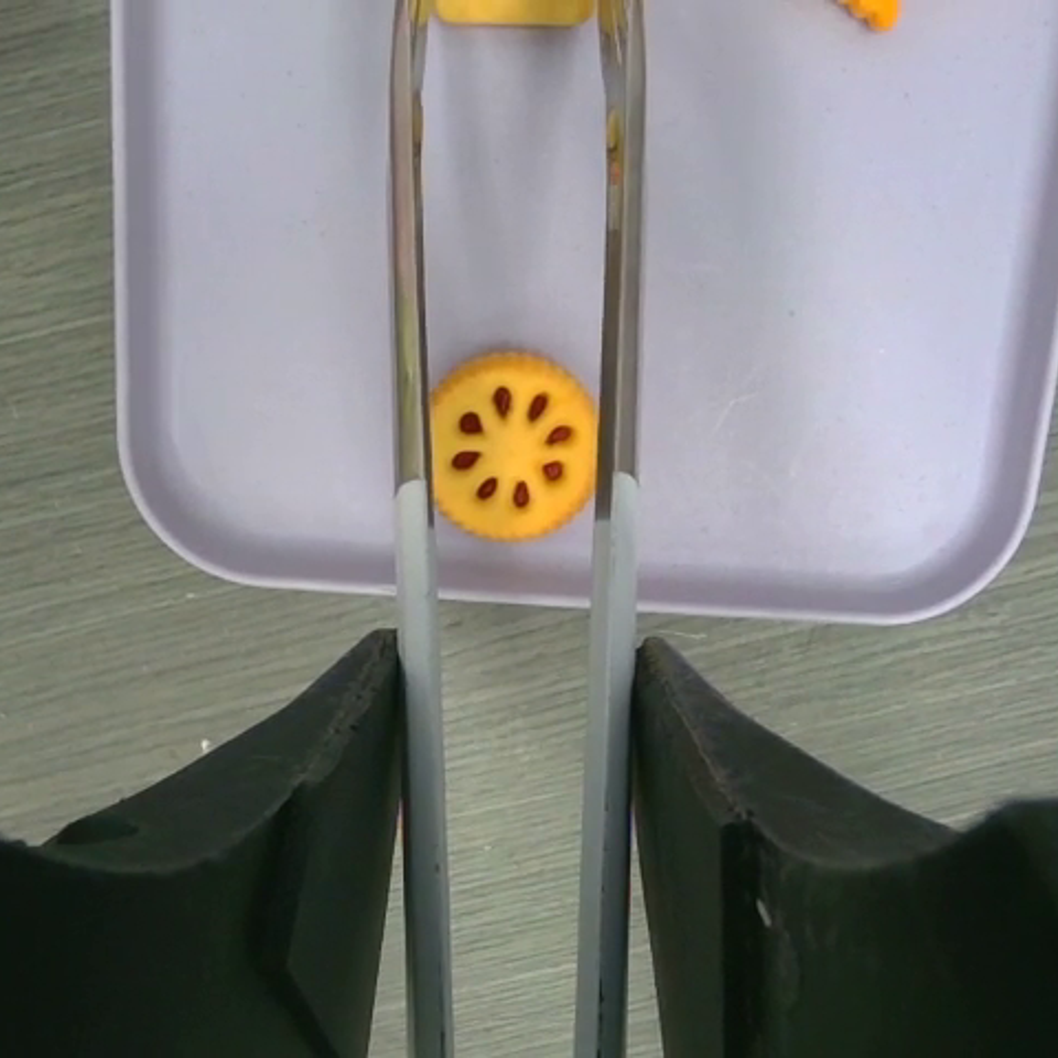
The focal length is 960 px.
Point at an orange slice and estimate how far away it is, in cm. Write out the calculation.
Location: (514, 408)
Opposite edges: (513, 353), (513, 541)
Size in pixels = 541 − 353 = 188 px
Real size ≈ 4.5 cm
Depth = focal length × real size ÷ size in pixels = 960 × 4.5 ÷ 188 = 23.0 cm
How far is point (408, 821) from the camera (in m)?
0.13
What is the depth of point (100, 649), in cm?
25.0
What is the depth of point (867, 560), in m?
0.24
